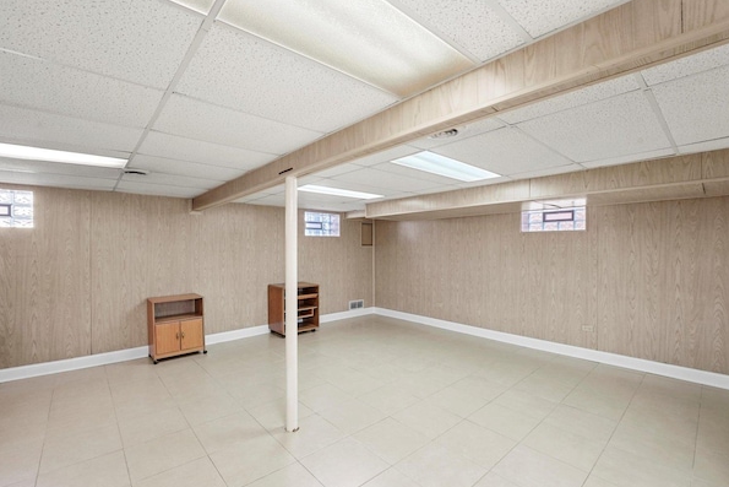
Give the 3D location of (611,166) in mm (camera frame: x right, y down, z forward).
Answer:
(2392, -744, 3193)

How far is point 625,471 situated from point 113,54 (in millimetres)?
3974

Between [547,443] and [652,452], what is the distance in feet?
2.60

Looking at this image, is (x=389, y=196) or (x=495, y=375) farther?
(x=389, y=196)

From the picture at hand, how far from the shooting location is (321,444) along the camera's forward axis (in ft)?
8.88

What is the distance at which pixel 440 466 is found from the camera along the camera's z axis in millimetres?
2435

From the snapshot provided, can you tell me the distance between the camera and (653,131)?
7.06 feet

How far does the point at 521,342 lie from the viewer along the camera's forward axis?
546 cm

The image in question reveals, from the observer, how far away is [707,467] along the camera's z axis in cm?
244

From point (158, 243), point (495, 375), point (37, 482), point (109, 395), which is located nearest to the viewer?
point (37, 482)

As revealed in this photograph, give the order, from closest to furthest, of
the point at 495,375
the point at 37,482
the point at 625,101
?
1. the point at 625,101
2. the point at 37,482
3. the point at 495,375

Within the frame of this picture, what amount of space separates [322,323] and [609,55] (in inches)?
257

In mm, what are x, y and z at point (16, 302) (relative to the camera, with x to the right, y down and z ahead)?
(-4265, 722, 3987)

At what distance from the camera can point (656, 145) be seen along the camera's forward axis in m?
2.44

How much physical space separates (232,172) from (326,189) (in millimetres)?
1318

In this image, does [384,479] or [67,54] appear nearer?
[67,54]

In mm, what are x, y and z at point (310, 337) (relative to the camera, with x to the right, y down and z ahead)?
(-980, 1716, 5932)

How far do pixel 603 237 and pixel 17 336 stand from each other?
777 centimetres

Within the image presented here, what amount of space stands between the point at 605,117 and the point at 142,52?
2.39m

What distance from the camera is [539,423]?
10.0 ft

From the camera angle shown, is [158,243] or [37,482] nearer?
[37,482]

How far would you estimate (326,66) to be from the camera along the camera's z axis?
1.46 metres

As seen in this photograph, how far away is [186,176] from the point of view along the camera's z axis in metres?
3.61
